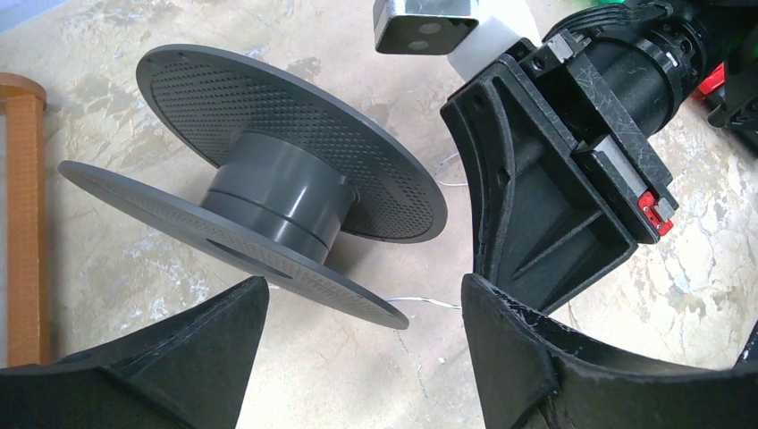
Operator: Fingertips to the grey spool seen at (319,178): how far?
Robot: The grey spool seen at (319,178) sits 6.0cm from the gripper's fingertips.
Operator: Robot, how far forward along the gripper's axis is the black perforated spool seen at (219,96) from your fingertips?
Robot: In the gripper's forward direction, the gap from the tips to the black perforated spool seen at (219,96) measures 6.9cm.
Operator: Would the gripper have to move left or right to meet the black perforated spool seen at (219,96)?
Robot: To reach the black perforated spool seen at (219,96), the hand has to go left.
